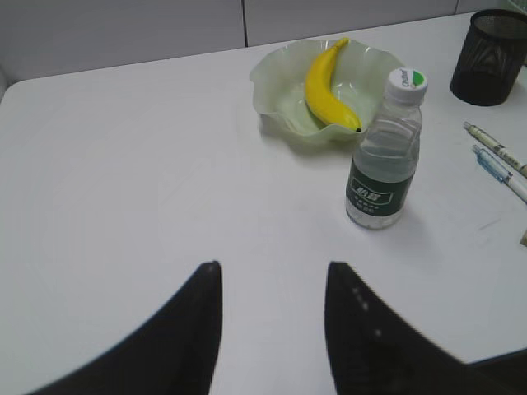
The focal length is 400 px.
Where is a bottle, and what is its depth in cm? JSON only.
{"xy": [384, 164], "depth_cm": 33.5}
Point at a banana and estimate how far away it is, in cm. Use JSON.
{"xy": [325, 82], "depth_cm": 54.9}
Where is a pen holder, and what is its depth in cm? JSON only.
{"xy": [489, 58], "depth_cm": 51.4}
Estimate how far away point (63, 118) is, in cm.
58.3
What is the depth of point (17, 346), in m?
0.35
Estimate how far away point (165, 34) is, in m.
0.66
